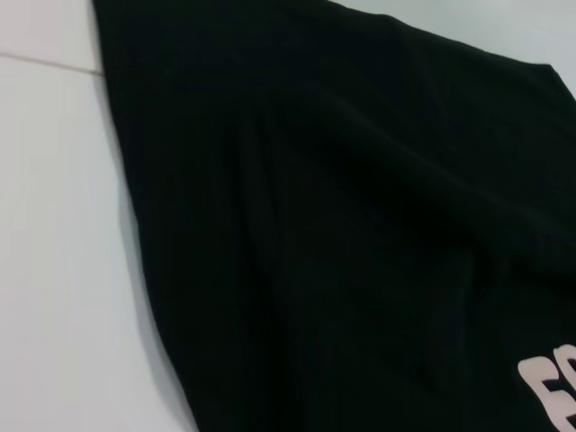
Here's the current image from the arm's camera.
Of point (383, 31) and point (70, 160), the more remote from the camera is point (383, 31).
The 3D distance between point (542, 333) and point (23, 203) comes to 27.0 centimeters.
Point (177, 220) has a depth from the camera of 24.4 centimeters.
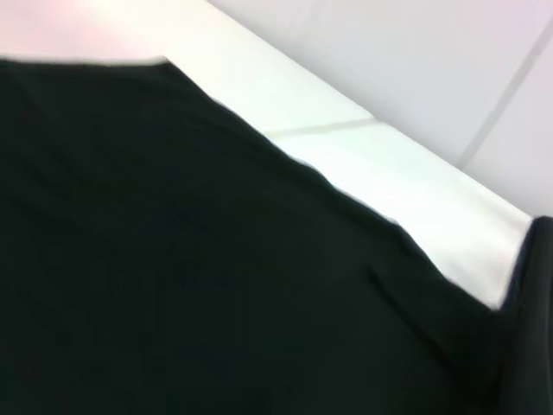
Of point (167, 130) and point (51, 224), the more remote from the camera is point (167, 130).
The 3D distance between point (51, 224) and point (142, 354) comes to 12.4 centimeters.
Point (551, 94) has a depth from the camera of 80.6 centimeters.
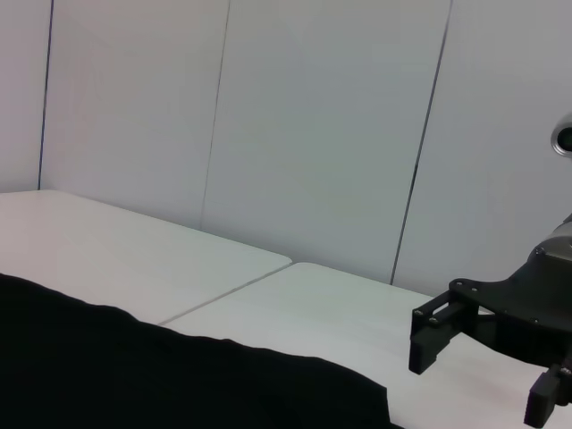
Of point (294, 294) and point (18, 21), the more remote from the camera is point (18, 21).
The 3D distance between point (274, 179) and point (18, 21) comes to 55.9 centimeters.
Point (87, 300) has a depth from the camera of 61.3 centimeters.
